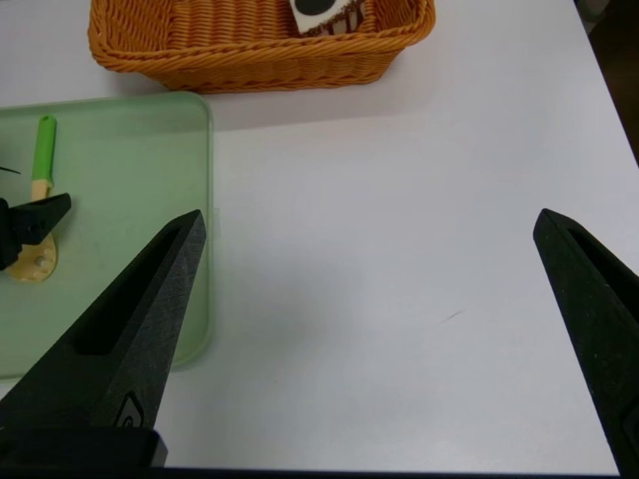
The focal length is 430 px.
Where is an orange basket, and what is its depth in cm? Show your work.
Pixel: (234, 47)
Opposite edges: (90, 46), (405, 46)
Size in the image = 405 - 90 = 315 px
Physical size ≈ 26.5 cm
Distance from the camera = focal length * physical size / size in the image = 430 * 26.5 / 315 = 36.2 cm
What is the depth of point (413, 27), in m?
0.36
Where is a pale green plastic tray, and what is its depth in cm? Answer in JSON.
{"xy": [133, 142], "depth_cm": 42.5}
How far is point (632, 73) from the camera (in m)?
1.39
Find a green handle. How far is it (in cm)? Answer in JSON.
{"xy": [44, 145], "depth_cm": 41.2}
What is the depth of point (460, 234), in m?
0.39
